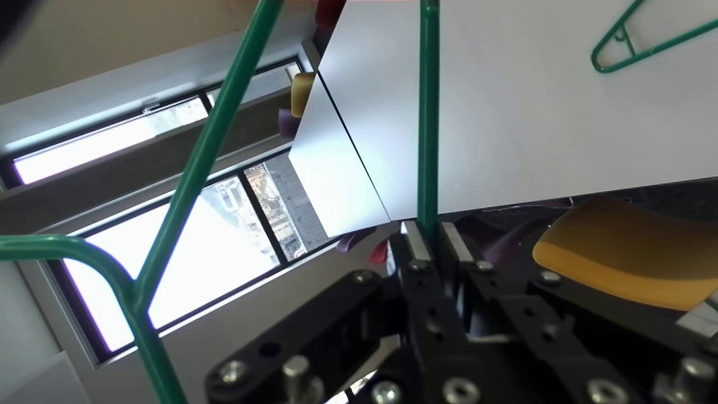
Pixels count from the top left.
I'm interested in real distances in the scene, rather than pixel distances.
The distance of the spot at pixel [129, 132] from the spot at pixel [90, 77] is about 0.89 m.
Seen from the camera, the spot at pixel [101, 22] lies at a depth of 2.66 m.
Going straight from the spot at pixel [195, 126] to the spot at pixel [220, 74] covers 0.64 m.
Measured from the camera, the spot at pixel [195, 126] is 3.18 m away.
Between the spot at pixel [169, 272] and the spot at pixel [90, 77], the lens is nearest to the spot at pixel [90, 77].
